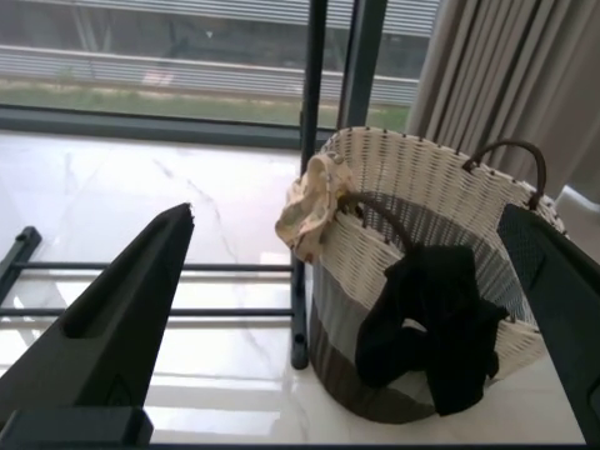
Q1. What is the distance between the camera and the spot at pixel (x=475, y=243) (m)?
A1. 0.81 m

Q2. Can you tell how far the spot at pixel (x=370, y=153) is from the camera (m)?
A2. 0.84 m

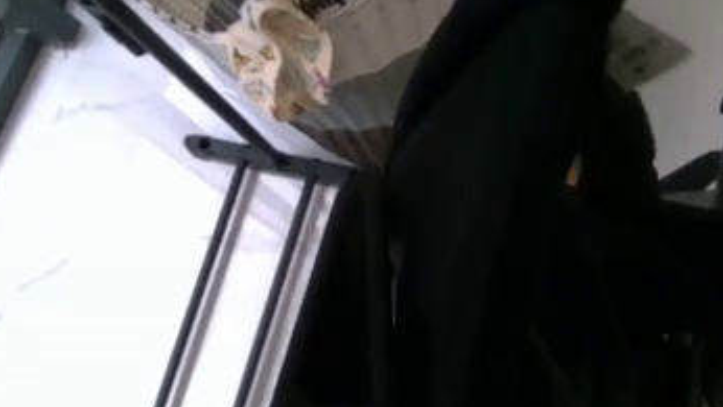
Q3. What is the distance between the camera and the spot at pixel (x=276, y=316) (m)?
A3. 1.13 m

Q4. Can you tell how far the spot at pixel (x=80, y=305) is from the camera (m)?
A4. 1.22 m

